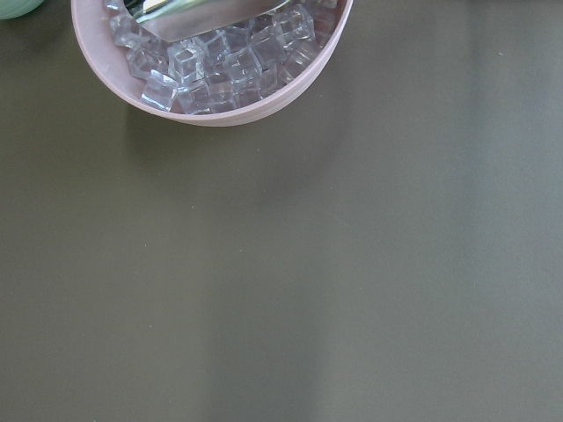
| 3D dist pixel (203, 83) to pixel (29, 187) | 8.1 in |
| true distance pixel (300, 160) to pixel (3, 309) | 12.0 in |
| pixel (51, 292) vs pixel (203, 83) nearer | pixel (203, 83) |
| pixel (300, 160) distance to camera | 13.7 in |
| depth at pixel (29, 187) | 15.0 in |
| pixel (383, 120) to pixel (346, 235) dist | 4.0 in |
